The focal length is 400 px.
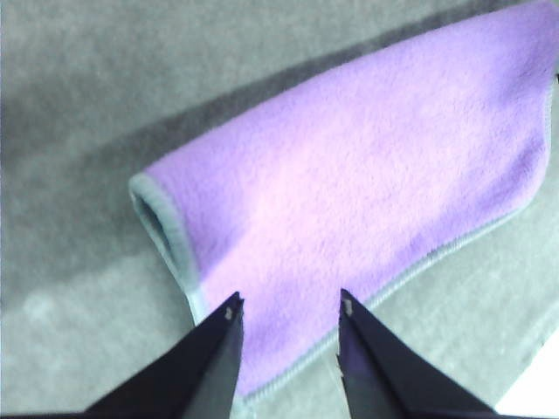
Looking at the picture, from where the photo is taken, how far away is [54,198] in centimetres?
12.8

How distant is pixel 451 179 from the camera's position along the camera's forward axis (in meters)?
0.23

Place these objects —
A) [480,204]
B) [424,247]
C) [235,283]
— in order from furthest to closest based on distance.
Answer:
[480,204] → [424,247] → [235,283]

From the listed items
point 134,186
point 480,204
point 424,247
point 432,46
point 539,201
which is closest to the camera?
point 134,186

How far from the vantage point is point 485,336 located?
30.7 centimetres

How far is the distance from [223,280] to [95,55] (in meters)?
0.09

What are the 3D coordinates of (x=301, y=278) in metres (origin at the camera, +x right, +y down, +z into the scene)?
(0.005, 0.030, 0.174)

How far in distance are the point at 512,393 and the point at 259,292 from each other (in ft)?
1.03

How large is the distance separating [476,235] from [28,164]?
24.5 cm

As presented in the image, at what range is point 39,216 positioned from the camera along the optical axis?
12.7 centimetres

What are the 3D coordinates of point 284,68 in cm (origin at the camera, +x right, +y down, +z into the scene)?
(-0.3, -5.8, 16.3)

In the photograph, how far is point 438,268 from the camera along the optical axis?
25.6cm

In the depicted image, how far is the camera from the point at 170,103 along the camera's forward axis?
141mm

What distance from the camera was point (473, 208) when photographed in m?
0.24

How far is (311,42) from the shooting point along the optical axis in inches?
6.60

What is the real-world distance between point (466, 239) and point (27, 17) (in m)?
0.24

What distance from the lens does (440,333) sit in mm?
273

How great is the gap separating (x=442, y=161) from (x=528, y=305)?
0.20 metres

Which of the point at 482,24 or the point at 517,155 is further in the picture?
the point at 517,155

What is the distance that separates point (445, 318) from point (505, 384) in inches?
5.12

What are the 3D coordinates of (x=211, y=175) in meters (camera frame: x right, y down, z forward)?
(-0.026, -0.011, 0.129)

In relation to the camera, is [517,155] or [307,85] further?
[517,155]
